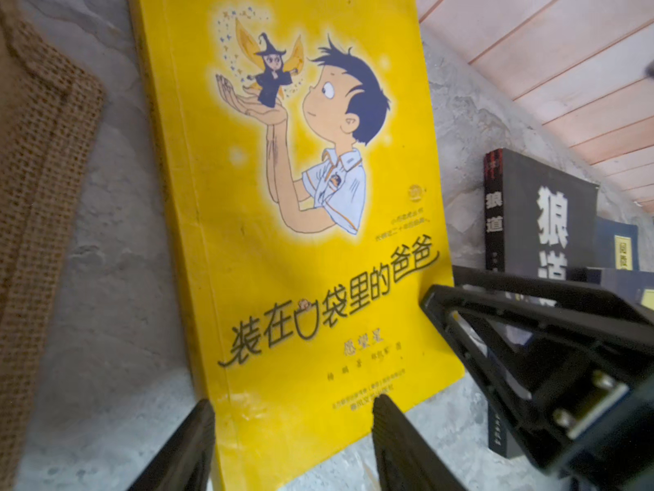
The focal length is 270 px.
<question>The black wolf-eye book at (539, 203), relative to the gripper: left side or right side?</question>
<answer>Right</answer>
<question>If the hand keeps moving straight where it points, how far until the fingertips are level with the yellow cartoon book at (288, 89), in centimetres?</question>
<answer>7.8 centimetres</answer>
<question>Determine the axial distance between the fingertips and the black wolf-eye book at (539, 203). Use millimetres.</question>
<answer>148 millimetres</answer>
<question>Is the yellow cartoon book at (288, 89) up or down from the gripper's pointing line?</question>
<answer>Up</answer>
